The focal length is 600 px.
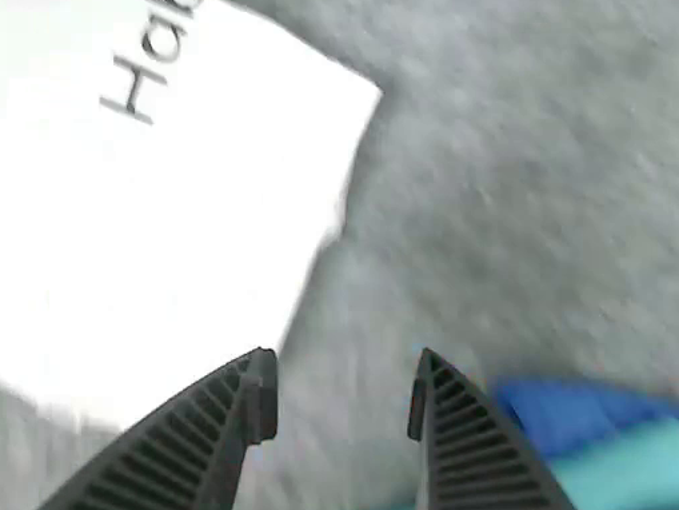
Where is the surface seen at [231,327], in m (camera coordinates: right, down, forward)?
(-0.041, 0.028, 0.226)

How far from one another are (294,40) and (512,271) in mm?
126

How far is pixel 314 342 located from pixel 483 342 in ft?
0.23

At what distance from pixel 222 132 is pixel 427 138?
8.1 cm

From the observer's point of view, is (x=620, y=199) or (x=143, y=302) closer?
(x=143, y=302)

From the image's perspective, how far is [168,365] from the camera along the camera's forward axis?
0.22 meters

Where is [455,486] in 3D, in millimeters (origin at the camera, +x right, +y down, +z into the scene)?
(17, 34, 90)

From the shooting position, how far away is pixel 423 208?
242 mm

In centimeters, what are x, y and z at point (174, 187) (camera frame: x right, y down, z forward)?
(-6.0, -2.5, 21.8)

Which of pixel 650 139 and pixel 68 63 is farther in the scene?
pixel 650 139

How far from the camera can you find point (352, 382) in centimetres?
23.8

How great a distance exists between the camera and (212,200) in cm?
22.1

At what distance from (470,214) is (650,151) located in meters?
0.09

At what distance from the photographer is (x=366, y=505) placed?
0.24 meters

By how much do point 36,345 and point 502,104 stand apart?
202 millimetres

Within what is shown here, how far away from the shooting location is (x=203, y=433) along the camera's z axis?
104 millimetres

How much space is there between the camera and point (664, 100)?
26.3 cm

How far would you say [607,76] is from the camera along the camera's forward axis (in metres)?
0.26

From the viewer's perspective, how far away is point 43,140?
20.9 centimetres

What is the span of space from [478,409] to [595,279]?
0.17 m

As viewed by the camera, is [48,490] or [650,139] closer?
[48,490]
